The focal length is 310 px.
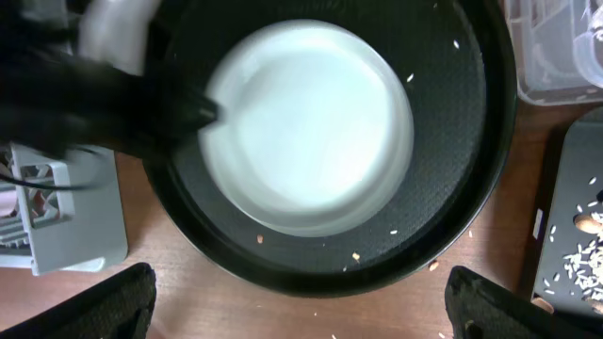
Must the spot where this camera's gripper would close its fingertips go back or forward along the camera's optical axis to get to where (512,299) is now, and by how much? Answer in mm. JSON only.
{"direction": "back", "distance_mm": 25}

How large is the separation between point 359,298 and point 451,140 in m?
0.179

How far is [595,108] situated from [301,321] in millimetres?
328

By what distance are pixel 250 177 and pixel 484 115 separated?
22.5cm

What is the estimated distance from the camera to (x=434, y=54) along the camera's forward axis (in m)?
0.263

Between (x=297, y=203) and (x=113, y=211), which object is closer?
(x=297, y=203)

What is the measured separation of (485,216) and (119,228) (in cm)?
40.6

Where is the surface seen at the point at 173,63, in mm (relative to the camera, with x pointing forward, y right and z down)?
(338, -139, -116)

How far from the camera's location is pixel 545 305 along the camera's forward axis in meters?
0.251

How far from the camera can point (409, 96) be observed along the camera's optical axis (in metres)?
0.273

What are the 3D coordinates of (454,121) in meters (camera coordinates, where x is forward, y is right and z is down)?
(0.265, 0.136, -0.041)

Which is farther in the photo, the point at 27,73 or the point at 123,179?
the point at 123,179

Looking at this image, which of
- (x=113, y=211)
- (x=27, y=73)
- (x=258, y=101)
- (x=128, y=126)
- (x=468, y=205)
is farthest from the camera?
(x=113, y=211)

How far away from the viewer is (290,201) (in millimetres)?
312

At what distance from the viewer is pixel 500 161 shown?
0.243m

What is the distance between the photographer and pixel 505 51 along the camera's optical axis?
0.238m

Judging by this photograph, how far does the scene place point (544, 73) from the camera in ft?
0.756

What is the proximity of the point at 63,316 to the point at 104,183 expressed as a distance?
355mm

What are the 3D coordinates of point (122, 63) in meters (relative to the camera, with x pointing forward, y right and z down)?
(0.198, -0.115, -0.068)

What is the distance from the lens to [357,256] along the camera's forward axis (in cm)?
30.2

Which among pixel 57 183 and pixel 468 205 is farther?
pixel 57 183

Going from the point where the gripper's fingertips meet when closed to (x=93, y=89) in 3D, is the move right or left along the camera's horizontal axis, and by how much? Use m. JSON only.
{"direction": "left", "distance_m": 0.118}

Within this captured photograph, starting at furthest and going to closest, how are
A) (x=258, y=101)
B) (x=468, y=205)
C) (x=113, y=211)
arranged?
(x=113, y=211)
(x=258, y=101)
(x=468, y=205)

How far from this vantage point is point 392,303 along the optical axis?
11.89 inches

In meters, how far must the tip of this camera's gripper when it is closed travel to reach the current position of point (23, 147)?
0.164

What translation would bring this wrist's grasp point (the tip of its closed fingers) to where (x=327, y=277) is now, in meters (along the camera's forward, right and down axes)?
(0.217, 0.029, 0.076)

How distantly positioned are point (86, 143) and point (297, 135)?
0.175 m
